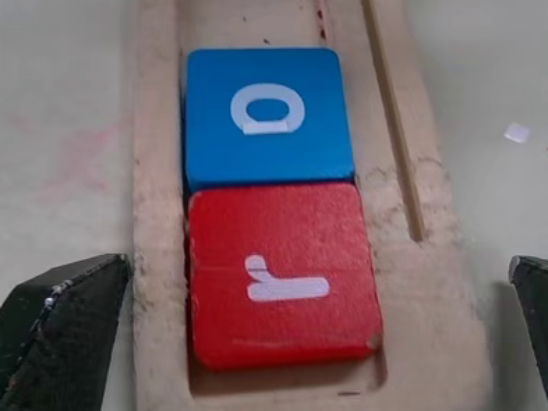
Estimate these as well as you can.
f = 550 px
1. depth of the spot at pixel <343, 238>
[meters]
About 0.092 m.
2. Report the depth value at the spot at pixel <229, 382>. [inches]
About 3.4 in.
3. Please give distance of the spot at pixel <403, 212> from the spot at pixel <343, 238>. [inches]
About 0.6 in.
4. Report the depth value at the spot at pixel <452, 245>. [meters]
About 0.097 m.
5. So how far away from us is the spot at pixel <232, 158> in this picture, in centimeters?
About 9.6 cm.
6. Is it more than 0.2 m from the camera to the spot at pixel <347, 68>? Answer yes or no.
No.
